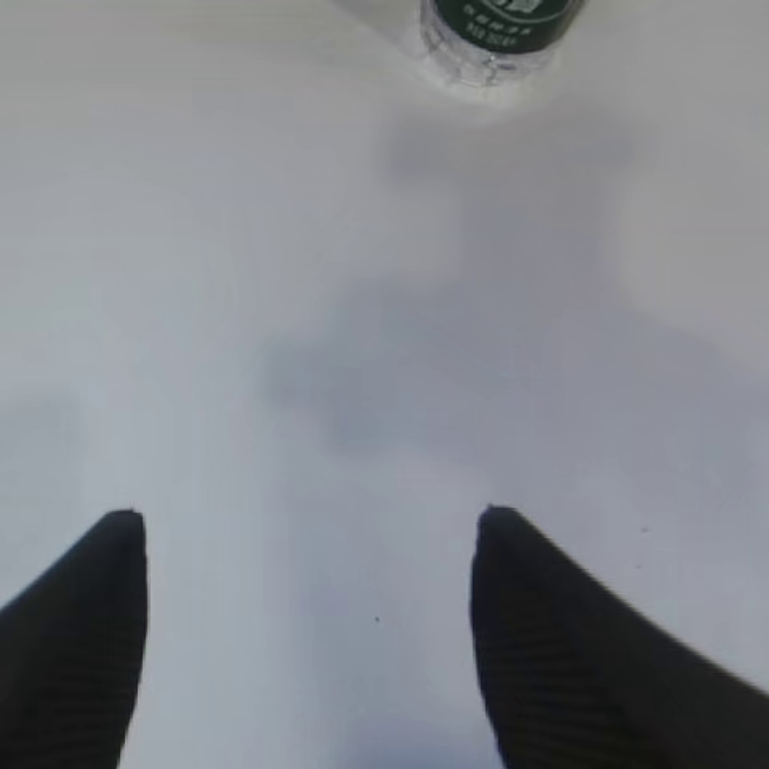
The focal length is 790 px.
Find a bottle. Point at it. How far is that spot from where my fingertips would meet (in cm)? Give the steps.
Where the fingertips would meet: pixel (309, 566), depth ≈ 12.0 cm
Bottle: pixel (484, 44), depth ≈ 30.1 cm
Ahead = object depth − fingertip depth = 30.1 − 12.0 = 18.1 cm
Right of the fingertips ≈ 7.0 cm
Down from the fingertips ≈ -15.1 cm
Total distance = √(ahead² + right² + down²) = √(18.1² + 7.0² + (-15.1)²) = 24.6 cm
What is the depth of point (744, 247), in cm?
32.4
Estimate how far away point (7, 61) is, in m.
0.314
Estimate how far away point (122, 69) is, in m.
0.318
